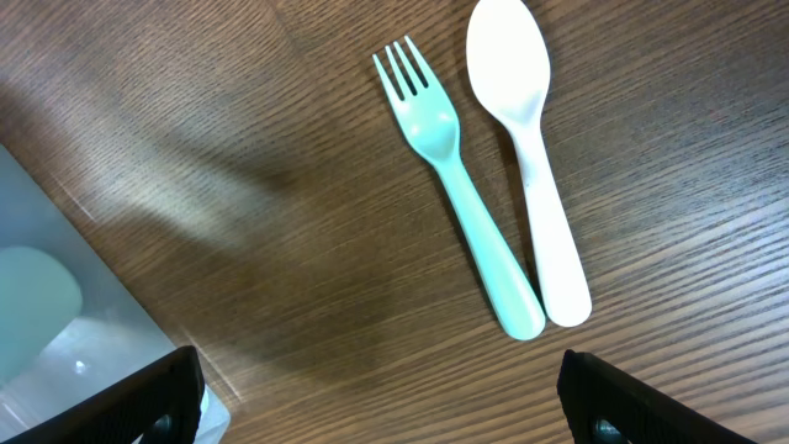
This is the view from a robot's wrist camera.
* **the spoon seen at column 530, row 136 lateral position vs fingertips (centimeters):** right by 6.0
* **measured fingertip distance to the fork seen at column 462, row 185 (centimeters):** 11.0
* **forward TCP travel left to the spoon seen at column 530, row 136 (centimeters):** 10.2
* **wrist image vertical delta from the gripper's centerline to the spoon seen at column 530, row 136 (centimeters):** up by 3.2
